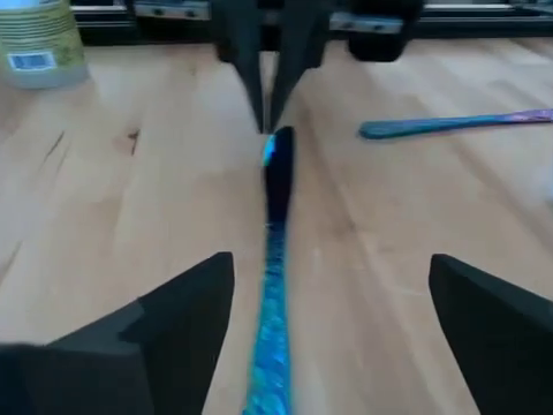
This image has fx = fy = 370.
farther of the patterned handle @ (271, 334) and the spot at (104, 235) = The spot at (104, 235)
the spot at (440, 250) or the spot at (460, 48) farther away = The spot at (460, 48)
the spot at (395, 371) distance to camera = 6 in
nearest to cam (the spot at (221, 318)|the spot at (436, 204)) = The spot at (221, 318)
